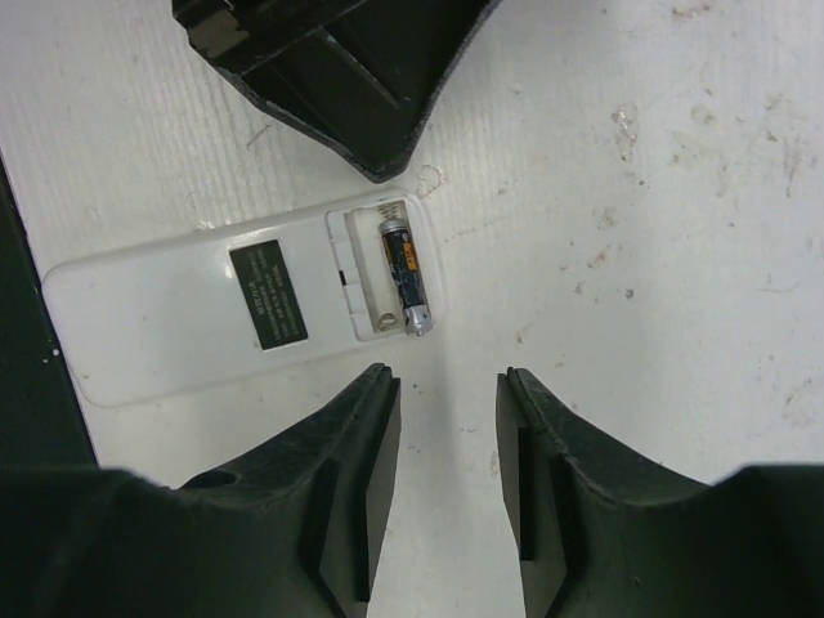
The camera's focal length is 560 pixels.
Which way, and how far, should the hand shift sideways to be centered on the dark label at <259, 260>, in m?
left by 0.065
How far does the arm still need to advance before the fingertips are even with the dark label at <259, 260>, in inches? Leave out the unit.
2.1
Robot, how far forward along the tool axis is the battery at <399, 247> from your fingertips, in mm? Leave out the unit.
64
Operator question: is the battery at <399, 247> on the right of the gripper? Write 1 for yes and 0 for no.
0
